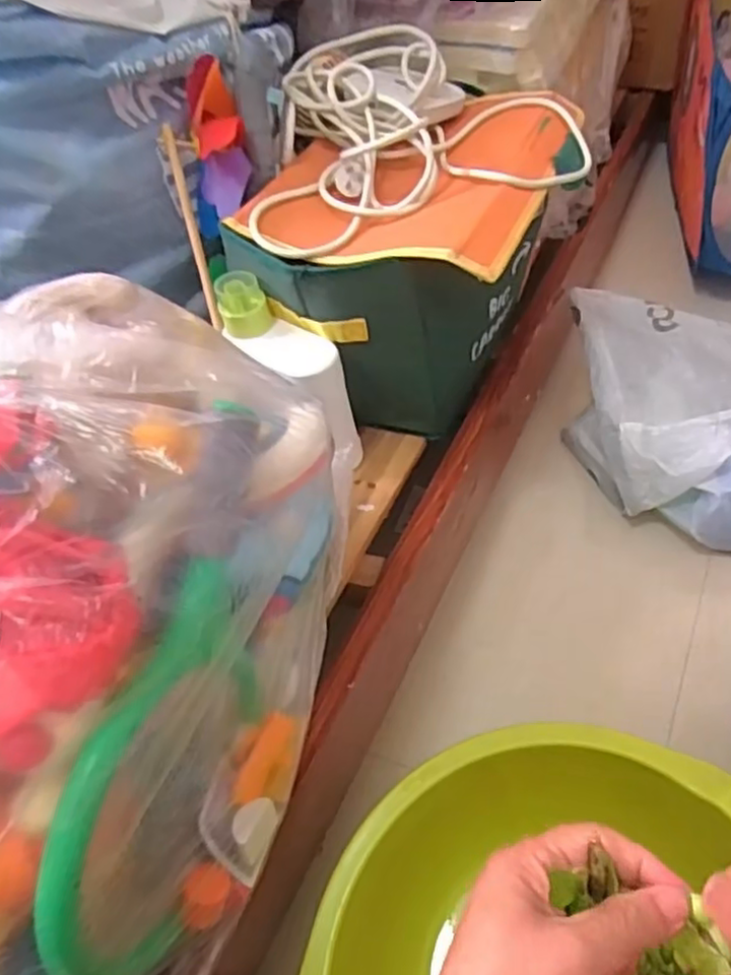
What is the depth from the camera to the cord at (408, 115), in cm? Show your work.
Opposite edges: (246, 221), (581, 121)
Physical size across the line of sight ≈ 38.6 cm
Apparent size = √((581 − 246)² + (221 − 121)²) = 350 px
Focal length ≈ 690 px
Distance from the camera = focal length × physical size / apparent size = 690 × 38.6 / 350 = 76.1 cm
